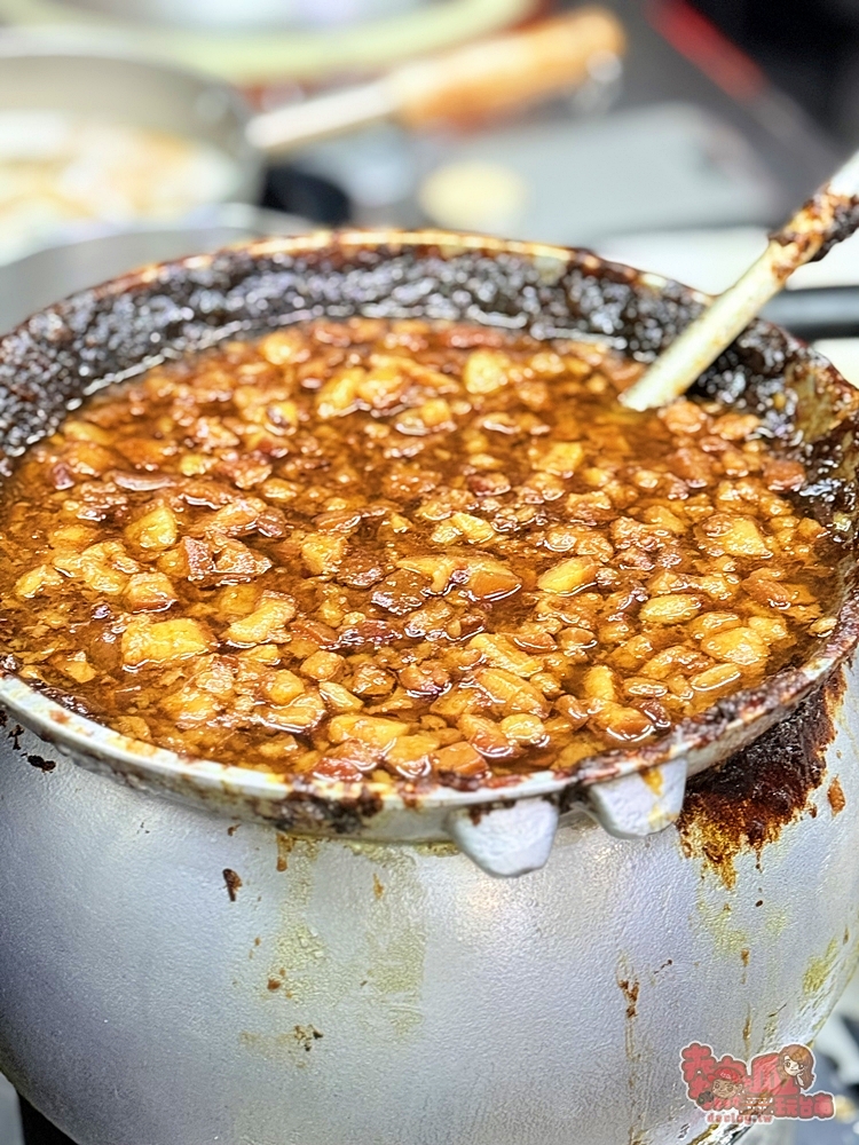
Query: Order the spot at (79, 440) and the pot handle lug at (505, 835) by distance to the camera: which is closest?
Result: It's the pot handle lug at (505, 835).
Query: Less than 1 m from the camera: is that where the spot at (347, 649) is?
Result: yes
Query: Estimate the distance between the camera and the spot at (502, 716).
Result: 0.748 m.
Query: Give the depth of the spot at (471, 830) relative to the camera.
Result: 0.673 m.
